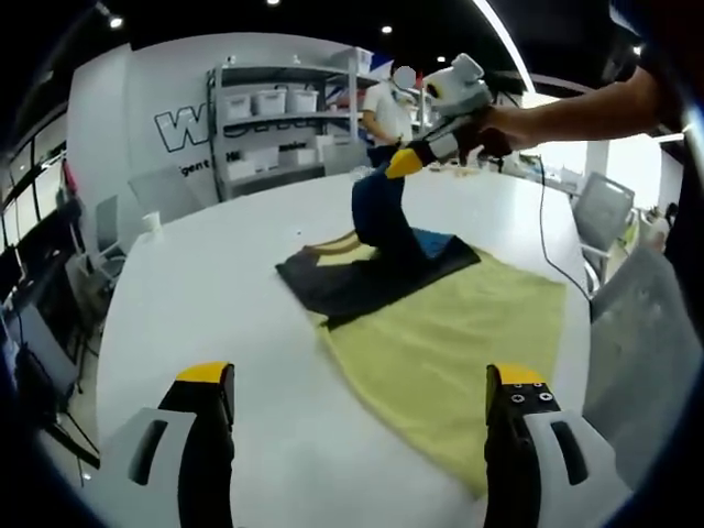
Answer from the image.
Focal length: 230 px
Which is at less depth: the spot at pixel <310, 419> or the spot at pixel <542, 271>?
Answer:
The spot at pixel <310, 419>.
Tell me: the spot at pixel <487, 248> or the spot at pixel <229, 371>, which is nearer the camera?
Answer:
The spot at pixel <229, 371>.
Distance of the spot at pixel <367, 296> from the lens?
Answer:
About 30.8 centimeters.
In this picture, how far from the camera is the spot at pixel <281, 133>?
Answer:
About 241.0 centimeters.
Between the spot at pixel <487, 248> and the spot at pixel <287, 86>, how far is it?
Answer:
About 297.4 centimeters.
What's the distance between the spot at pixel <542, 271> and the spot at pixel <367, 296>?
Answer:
About 35.4 centimeters.
